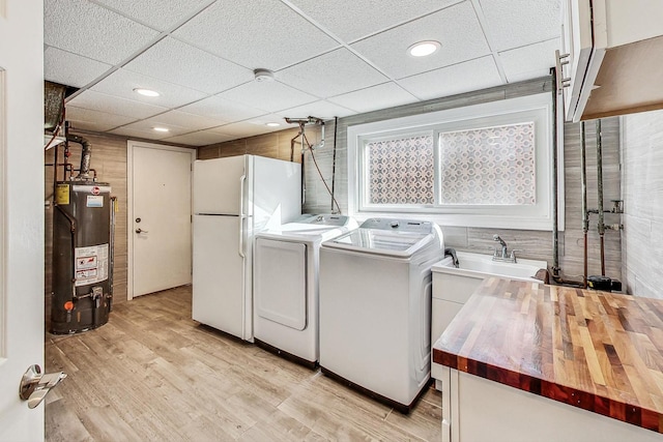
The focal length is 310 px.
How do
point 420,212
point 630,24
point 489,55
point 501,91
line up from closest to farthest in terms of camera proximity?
point 630,24
point 489,55
point 501,91
point 420,212

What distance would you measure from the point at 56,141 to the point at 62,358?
185cm

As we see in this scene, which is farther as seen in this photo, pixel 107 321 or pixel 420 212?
pixel 107 321

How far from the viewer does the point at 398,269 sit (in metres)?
1.92

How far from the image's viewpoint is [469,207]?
2555 mm

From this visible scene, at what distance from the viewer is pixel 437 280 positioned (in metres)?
2.10

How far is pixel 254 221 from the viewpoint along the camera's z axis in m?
2.89

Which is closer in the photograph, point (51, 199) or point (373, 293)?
point (373, 293)

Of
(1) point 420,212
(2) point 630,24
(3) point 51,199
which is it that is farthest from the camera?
(3) point 51,199

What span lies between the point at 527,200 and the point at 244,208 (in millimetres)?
2335

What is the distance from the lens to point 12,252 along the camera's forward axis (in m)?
0.61

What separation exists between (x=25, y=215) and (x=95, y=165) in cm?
401

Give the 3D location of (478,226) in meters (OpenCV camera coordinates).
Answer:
(1.17, 0.04, 2.46)

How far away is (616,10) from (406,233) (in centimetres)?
185

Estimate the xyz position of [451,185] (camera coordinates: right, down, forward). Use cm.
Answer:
(104, -31, 267)

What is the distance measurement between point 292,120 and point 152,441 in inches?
112

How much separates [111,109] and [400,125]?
108 inches

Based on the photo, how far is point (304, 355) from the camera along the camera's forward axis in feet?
8.20

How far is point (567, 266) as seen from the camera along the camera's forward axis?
2117mm

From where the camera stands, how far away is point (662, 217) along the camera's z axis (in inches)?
46.8

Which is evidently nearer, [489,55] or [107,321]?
[489,55]

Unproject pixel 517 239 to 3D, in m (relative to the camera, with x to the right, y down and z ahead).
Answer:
(1.39, 0.14, 2.30)

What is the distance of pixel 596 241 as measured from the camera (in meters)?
2.00
